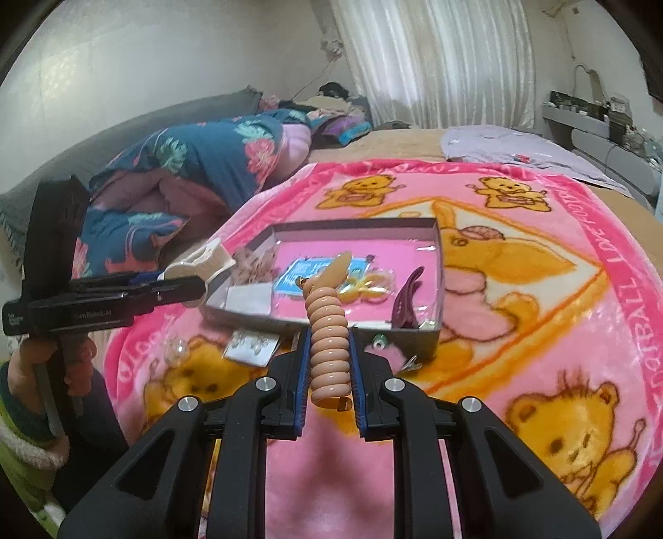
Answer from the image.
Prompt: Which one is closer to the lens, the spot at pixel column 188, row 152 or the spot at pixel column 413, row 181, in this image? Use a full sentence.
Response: Comparing the spot at pixel column 188, row 152 with the spot at pixel column 413, row 181, the nearer to the camera is the spot at pixel column 188, row 152.

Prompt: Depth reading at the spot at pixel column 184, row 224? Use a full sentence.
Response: In this image, the depth of the spot at pixel column 184, row 224 is roughly 57.0 centimetres.

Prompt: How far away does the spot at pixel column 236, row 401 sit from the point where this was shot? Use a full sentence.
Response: Relative to the camera, the spot at pixel column 236, row 401 sits at a depth of 6.7 centimetres.

